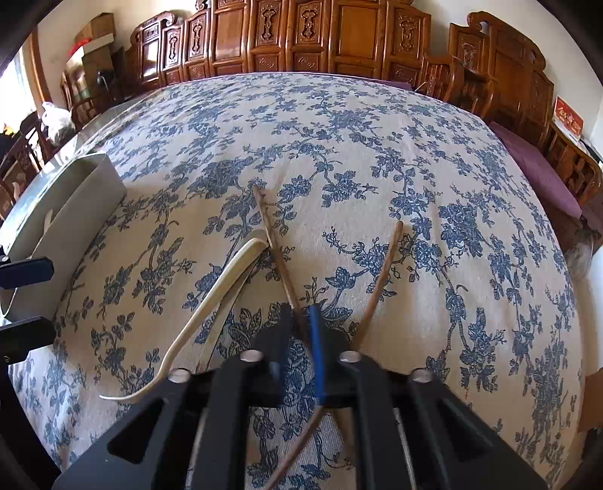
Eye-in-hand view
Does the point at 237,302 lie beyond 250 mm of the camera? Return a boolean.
false
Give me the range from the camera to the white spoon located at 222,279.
135 mm
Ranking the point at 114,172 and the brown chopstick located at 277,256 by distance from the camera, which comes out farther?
the point at 114,172
